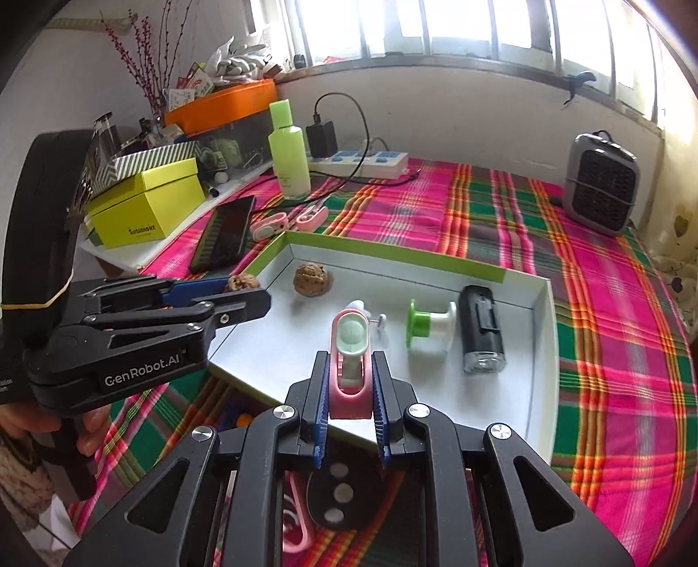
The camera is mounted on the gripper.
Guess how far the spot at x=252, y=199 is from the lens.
38.1 cm.
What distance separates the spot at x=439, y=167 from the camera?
42.5 cm.
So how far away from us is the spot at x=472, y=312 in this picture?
17.1 cm.
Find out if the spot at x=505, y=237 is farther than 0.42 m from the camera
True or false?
False.
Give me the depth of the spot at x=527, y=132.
38.0 cm.
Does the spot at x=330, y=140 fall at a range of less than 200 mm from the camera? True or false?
False.
